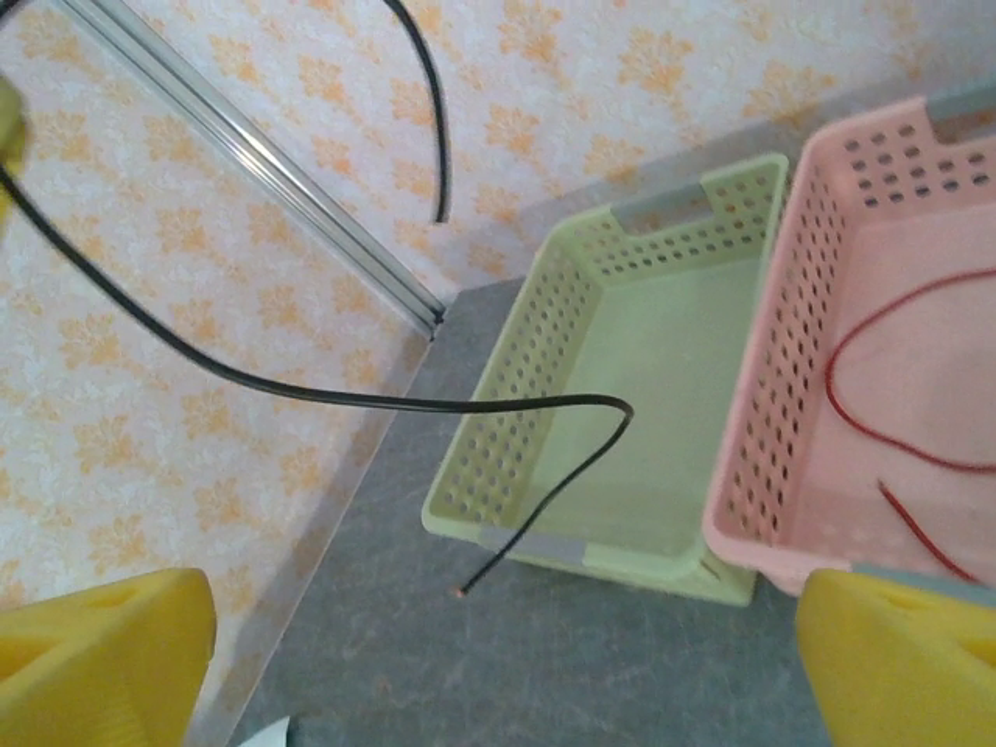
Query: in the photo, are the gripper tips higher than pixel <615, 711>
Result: Yes
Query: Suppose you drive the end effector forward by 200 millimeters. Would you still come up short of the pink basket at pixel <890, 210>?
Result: Yes
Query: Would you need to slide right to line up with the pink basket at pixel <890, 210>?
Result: Yes
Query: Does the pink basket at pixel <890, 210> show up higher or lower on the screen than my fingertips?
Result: Higher
